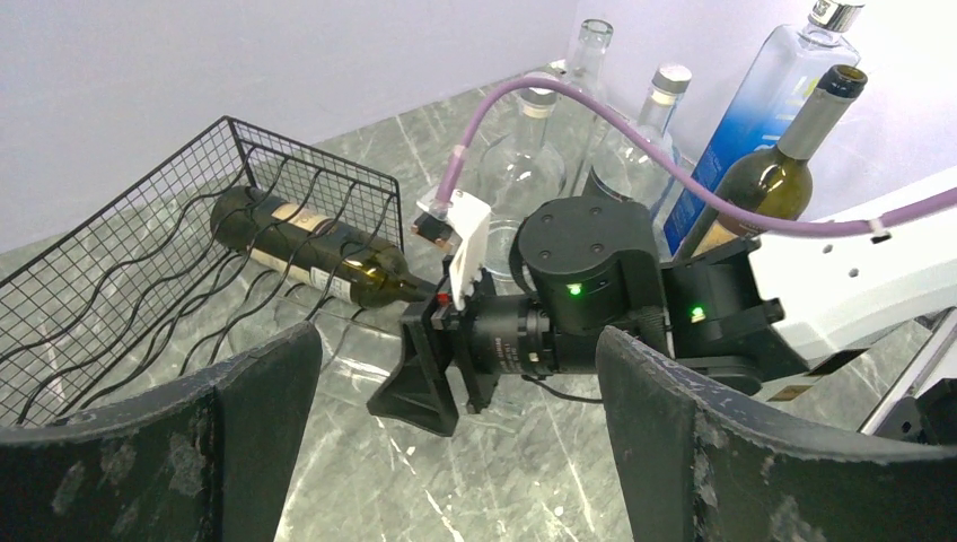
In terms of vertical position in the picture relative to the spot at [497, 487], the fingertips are further up.
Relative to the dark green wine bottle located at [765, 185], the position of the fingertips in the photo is lower.
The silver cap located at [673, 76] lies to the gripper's right.
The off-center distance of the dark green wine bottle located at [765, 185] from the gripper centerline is 254 mm right.
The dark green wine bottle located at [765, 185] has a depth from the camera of 420 mm.
